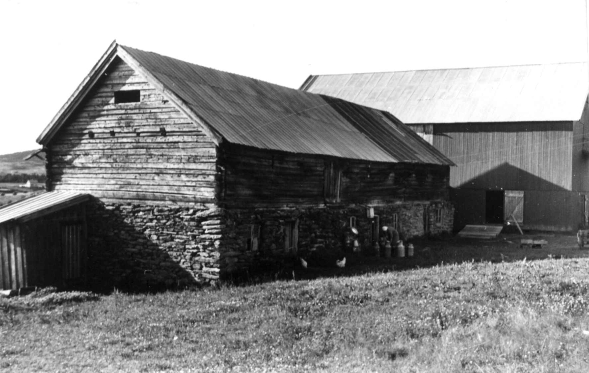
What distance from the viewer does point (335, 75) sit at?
4556cm

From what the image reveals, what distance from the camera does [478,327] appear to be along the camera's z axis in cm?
1172

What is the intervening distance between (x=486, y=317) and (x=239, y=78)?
15.0 metres

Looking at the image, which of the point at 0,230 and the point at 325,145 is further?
the point at 325,145

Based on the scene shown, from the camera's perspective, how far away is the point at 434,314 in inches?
506

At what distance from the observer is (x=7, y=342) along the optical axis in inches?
467

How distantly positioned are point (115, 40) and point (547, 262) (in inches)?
611

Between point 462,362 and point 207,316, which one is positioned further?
point 207,316

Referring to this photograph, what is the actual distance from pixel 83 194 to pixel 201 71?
20.0ft

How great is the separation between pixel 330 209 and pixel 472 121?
16734 millimetres

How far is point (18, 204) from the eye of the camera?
2006 centimetres

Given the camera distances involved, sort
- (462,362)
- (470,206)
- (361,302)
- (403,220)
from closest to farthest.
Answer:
(462,362) < (361,302) < (403,220) < (470,206)

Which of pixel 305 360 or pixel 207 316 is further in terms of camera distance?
pixel 207 316

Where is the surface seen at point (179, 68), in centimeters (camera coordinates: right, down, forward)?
(-390, -400, 2142)

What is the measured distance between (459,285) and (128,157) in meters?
10.7

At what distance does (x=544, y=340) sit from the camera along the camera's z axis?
10.7 metres

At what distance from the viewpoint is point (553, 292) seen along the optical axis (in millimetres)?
14594

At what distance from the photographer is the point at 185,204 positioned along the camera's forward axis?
60.4ft

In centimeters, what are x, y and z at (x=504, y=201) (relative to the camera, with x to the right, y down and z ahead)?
(1233, 87, 3703)

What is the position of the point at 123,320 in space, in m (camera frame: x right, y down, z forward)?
(-3.61, 2.82, 13.34)

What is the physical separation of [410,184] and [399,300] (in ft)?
52.4

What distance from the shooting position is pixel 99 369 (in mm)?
9992

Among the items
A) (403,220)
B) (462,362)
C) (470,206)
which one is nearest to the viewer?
(462,362)
